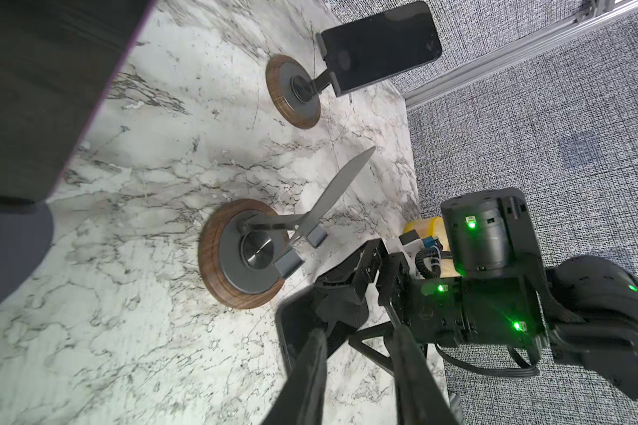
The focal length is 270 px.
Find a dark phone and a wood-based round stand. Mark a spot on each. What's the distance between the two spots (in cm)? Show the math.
Dark phone: pixel (378, 46), depth ≈ 32.4 cm
Wood-based round stand: pixel (296, 106), depth ≈ 34.5 cm
Gap in the image plane ≈ 11.8 cm
Depth gap = 34.5 − 32.4 = 2.1 cm
Distance = √(gap in the image plane² + depth gap²) = √(11.8² + 2.1²) = 12.0 cm
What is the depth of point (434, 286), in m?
0.24
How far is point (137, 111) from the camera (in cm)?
20.2
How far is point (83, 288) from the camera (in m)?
0.16
